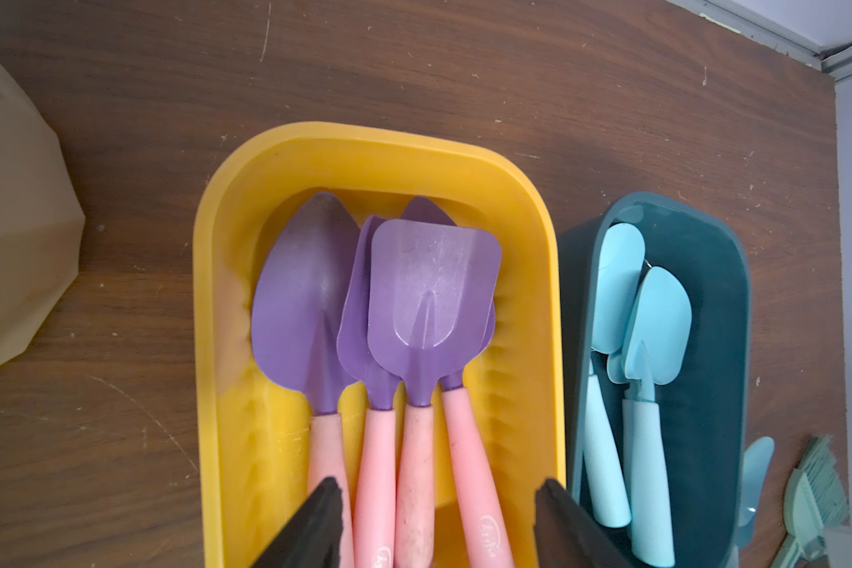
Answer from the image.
Taken left-right from the claw, the yellow box at <371, 145> is located 27 millimetres to the left.
Counting only the direction the gripper points, the yellow box at <371, 145> is ahead of the jaw tips by 92 millimetres.
In the tool frame, the up-or-down offset from the tool line to the yellow box at <371, 145> is 72 millimetres up.
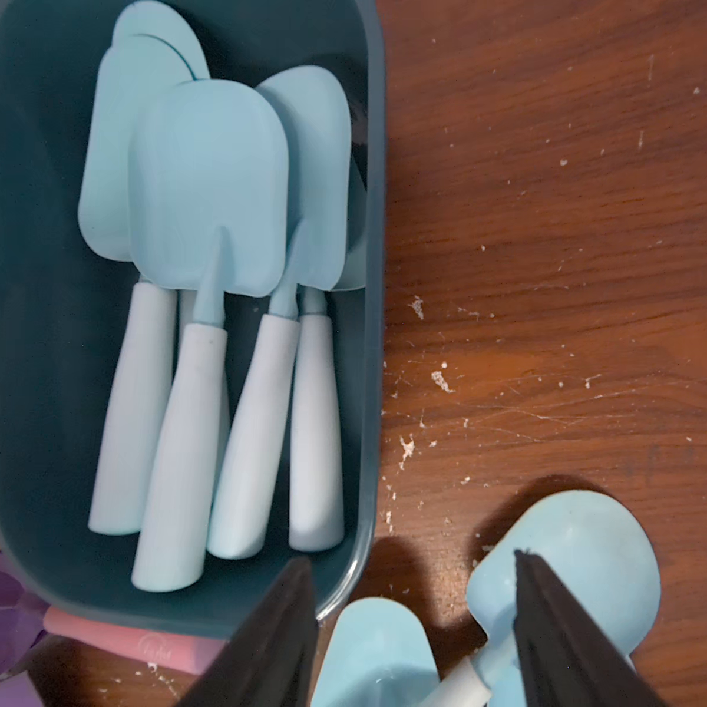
Taken left-right from the claw, the teal box at <1, 307> is located 173 millimetres to the left.
Counting only the direction the gripper points, the teal box at <1, 307> is ahead of the jaw tips by 97 millimetres.
In the tool frame, the up-or-down offset from the tool line to the teal box at <1, 307> is 29 millimetres up.
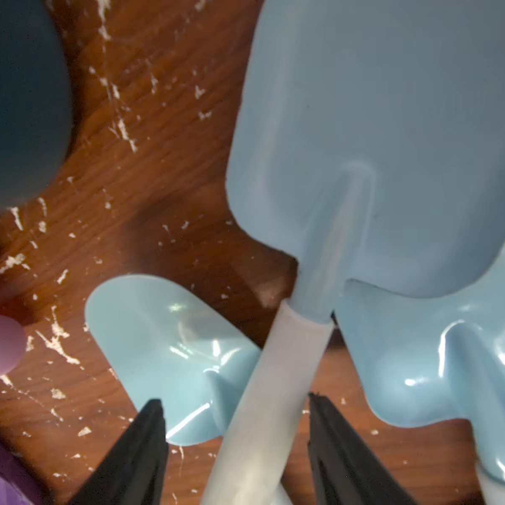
Taken left-right from the claw, the turquoise shovel at <378, 131> is located 37 millimetres to the right.
Counting only the direction the gripper points, the turquoise shovel at <378, 131> is ahead of the jaw tips by 18 millimetres.
In the tool frame, the up-or-down offset from the tool line to the turquoise shovel at <378, 131> is 81 millimetres up.
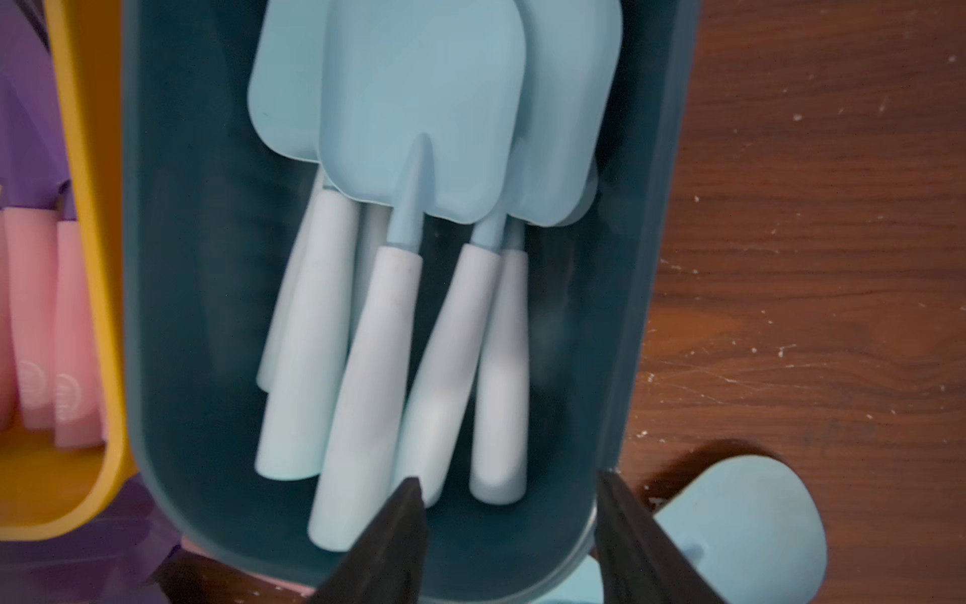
Taken left-right from the claw, the teal storage box at <172, 314> is located 124 millimetres to the left.
Counting only the direction the gripper points, the teal storage box at <172, 314> is ahead of the jaw tips by 49 millimetres.
In the tool frame, the up-or-down offset from the tool line to the teal storage box at <172, 314> is 28 millimetres up.
